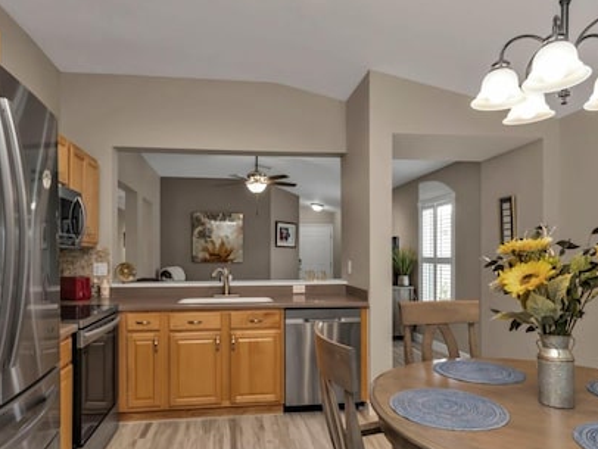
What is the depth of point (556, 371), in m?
1.38
